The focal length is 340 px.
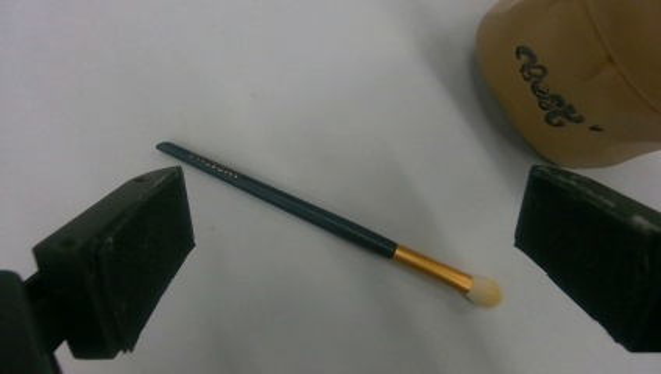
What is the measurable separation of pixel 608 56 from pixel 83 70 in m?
0.199

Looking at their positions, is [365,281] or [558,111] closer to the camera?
[558,111]

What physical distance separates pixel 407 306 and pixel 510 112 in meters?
0.093

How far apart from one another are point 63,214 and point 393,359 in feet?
0.509

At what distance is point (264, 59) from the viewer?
15.3 centimetres

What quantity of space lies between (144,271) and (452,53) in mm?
150

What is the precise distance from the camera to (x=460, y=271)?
0.142 m

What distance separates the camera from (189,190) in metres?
0.147

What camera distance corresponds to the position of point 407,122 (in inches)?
5.95

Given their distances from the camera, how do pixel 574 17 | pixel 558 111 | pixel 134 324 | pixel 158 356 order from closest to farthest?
pixel 134 324 → pixel 574 17 → pixel 558 111 → pixel 158 356

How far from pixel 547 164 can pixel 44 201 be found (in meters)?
0.223

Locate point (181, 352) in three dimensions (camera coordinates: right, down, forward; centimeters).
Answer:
(-6.2, 6.9, 14.1)

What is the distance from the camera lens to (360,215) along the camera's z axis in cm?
14.7

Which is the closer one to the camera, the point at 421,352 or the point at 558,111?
the point at 558,111

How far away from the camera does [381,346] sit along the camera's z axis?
0.142 meters

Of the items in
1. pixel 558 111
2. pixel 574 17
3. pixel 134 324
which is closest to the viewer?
pixel 134 324

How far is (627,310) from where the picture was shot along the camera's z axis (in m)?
0.063

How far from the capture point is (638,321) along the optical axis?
0.061 metres

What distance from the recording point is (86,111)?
15.0cm

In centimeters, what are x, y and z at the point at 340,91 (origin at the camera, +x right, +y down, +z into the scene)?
(0.5, -4.4, 15.2)

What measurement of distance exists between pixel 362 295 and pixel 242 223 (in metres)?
0.060

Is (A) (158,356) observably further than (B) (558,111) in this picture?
Yes

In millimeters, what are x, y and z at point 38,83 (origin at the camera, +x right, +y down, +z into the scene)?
(-130, -47, 150)
